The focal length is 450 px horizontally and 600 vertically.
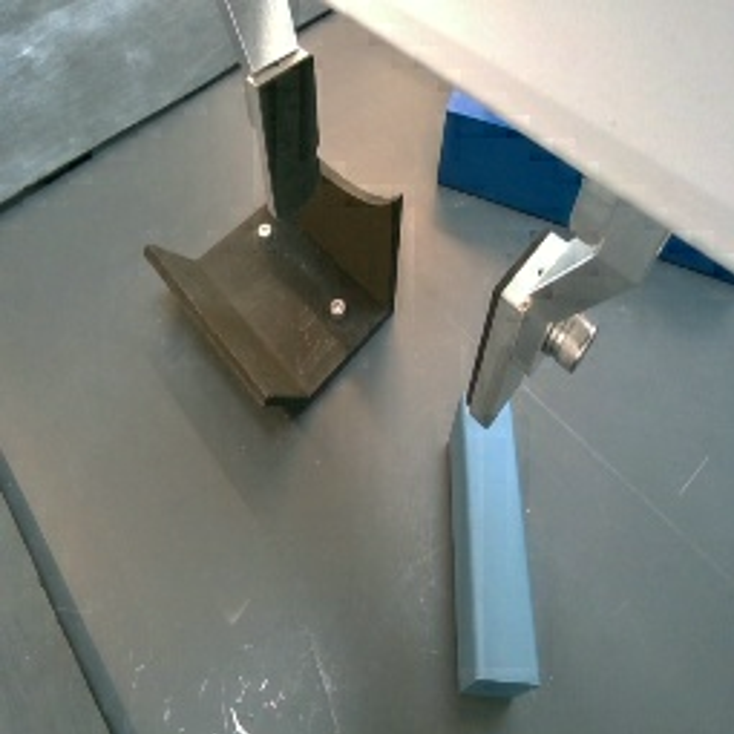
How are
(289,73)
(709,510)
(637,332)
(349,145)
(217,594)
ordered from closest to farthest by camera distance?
(289,73) < (217,594) < (709,510) < (637,332) < (349,145)

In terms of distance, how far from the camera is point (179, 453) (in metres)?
0.257

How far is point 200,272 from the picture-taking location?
302 mm

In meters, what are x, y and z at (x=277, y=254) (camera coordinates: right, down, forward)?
(-0.063, -0.059, 0.316)

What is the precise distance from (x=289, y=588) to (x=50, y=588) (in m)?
0.122

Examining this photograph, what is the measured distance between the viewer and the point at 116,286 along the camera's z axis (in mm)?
310

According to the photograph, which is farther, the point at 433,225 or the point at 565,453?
the point at 433,225

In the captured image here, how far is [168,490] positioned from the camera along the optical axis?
24.8cm

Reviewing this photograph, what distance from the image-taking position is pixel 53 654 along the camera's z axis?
7.80 inches

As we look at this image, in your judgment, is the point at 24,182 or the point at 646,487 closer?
the point at 646,487

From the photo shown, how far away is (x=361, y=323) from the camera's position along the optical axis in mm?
291

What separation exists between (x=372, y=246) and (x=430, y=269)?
0.064 m

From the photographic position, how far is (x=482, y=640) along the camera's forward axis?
181 mm

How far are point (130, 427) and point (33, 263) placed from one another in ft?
0.464

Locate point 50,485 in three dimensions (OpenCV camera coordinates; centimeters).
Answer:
(-17.8, 5.0, 24.8)

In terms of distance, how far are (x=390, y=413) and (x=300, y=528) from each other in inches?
2.88

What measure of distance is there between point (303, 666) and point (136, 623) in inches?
3.34

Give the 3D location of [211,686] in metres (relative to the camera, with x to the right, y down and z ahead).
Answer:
(-0.073, 0.112, 0.207)

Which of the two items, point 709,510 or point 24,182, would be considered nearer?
point 709,510

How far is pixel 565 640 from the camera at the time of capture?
0.219 meters

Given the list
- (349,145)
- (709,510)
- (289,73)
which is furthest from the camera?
(349,145)

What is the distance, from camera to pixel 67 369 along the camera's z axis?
0.281 metres

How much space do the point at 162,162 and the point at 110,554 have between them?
0.245 meters
